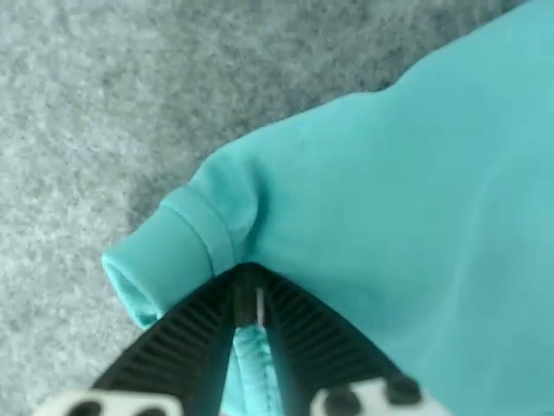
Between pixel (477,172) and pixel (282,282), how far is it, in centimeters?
7.4
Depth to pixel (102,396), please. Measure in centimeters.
7.5
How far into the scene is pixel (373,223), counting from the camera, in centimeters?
13.2
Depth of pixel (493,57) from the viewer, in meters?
0.121
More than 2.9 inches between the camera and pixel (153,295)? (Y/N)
Y
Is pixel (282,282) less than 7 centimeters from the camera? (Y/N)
N
